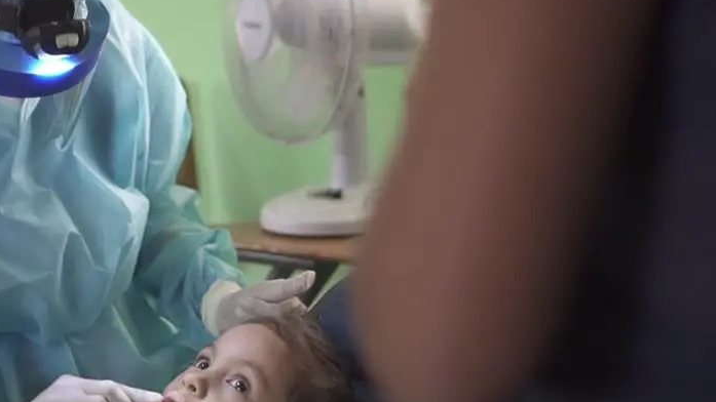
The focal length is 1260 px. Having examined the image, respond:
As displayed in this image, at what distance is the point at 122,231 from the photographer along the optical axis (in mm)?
1710

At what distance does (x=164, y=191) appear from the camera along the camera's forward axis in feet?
6.26

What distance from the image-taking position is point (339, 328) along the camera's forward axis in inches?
56.4

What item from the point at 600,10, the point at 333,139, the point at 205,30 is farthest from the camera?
the point at 205,30

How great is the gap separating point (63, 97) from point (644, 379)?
128 centimetres

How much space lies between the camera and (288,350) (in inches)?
59.2

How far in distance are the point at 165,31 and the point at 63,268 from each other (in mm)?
960

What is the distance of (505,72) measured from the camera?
46 cm

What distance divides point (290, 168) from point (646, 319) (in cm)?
182

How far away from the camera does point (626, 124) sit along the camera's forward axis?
0.49 m

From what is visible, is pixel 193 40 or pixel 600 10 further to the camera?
pixel 193 40

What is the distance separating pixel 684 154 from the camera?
484 mm

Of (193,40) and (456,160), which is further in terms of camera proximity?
(193,40)

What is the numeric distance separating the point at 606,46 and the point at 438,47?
0.20 ft

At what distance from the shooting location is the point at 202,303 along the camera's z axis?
69.8 inches

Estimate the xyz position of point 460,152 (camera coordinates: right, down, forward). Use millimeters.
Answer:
(38, -18, 474)

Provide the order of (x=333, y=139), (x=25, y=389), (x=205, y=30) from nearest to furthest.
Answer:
1. (x=25, y=389)
2. (x=333, y=139)
3. (x=205, y=30)

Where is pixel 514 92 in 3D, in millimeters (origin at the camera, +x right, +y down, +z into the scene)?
(56, -39, 463)

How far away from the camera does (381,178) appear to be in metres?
0.52

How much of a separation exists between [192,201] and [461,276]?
59.0 inches

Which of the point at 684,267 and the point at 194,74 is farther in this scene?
the point at 194,74

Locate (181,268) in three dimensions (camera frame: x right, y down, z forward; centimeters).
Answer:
(-26, 10, 181)

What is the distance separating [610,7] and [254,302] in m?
1.17
